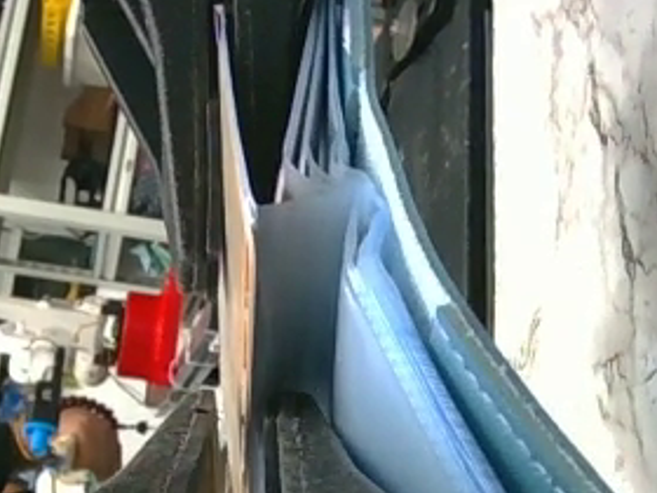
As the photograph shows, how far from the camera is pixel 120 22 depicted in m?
0.195

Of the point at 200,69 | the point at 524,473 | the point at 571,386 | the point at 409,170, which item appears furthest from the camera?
the point at 409,170

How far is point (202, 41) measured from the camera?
0.152m

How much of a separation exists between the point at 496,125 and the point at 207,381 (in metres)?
0.761

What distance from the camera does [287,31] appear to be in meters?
0.155

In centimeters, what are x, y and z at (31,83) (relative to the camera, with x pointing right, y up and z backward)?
(-77.2, 42.3, -237.3)

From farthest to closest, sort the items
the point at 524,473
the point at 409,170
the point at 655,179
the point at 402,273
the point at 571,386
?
the point at 409,170 → the point at 571,386 → the point at 655,179 → the point at 402,273 → the point at 524,473

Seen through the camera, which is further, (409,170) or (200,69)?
(409,170)

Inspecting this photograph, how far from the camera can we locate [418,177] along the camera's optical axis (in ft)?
1.378

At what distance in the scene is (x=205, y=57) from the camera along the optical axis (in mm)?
153

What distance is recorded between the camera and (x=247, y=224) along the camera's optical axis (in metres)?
0.133

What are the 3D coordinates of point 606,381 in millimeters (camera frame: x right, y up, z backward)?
(72, -35, -241)

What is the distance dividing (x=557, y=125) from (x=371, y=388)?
0.192 m

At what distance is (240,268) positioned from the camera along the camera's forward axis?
13.8 cm

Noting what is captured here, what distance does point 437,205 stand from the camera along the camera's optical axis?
391 millimetres

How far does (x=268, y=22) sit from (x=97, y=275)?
93.56 inches

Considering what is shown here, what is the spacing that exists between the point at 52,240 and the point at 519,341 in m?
2.415

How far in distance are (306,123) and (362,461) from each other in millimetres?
55

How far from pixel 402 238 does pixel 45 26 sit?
93.22 inches

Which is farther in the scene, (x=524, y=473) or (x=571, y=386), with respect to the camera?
(x=571, y=386)

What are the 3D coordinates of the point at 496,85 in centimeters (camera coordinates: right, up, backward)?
(6.1, 5.9, -34.5)

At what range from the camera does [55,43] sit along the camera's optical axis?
91.80 inches
